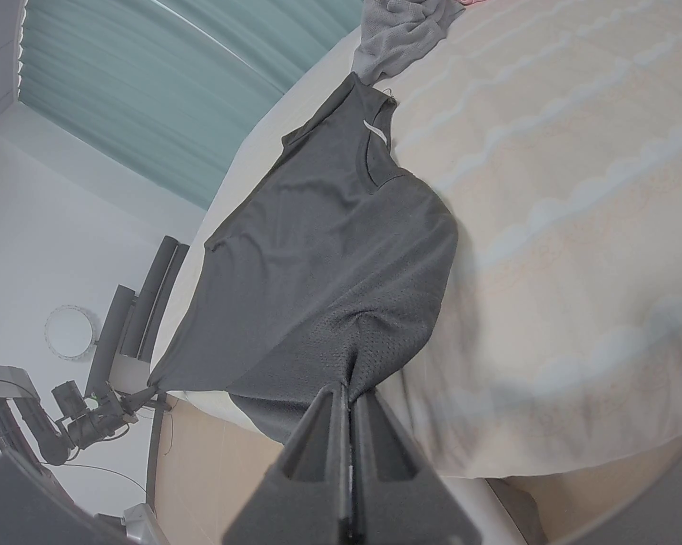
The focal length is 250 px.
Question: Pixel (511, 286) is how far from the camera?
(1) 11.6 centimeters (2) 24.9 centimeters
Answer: 1

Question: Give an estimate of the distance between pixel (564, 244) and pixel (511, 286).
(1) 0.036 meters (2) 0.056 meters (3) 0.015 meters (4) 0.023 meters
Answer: 1

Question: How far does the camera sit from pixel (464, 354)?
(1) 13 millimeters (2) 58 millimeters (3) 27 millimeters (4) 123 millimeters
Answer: 4

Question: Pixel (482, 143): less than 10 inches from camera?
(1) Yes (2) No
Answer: 1

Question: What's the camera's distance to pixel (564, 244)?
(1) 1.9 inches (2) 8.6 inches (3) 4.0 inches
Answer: 3

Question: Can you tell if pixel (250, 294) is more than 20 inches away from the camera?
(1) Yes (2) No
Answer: 2

